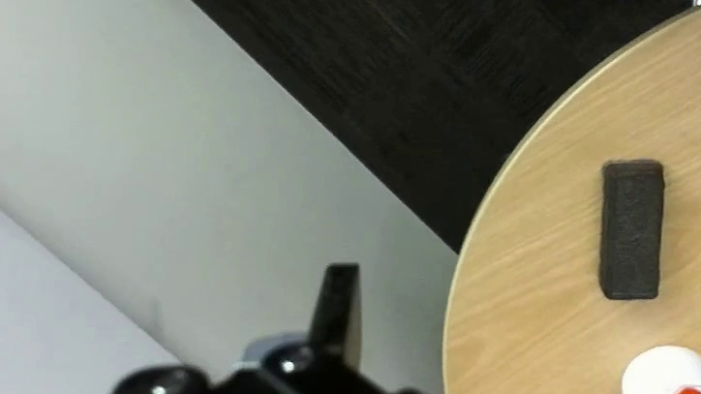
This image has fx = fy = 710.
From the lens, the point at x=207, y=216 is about 0.857 m away.
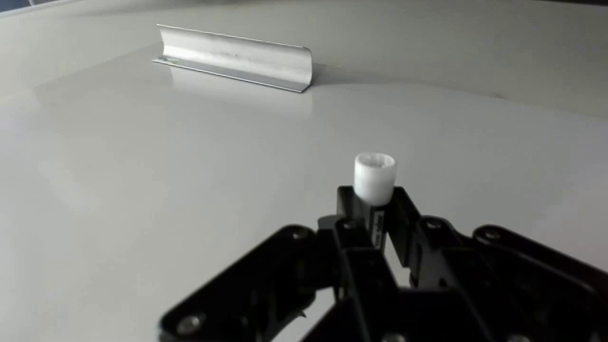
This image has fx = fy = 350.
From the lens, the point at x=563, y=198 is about 0.325 m away.
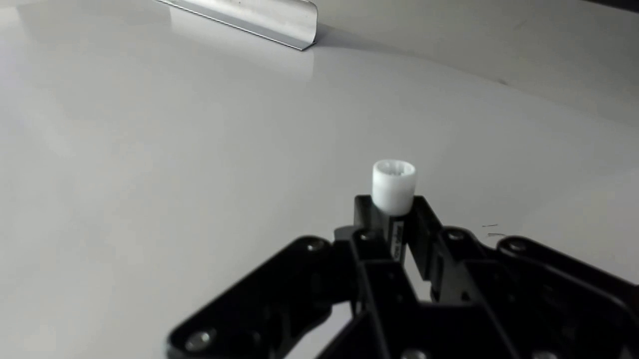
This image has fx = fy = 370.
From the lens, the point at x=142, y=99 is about 0.378 m away.
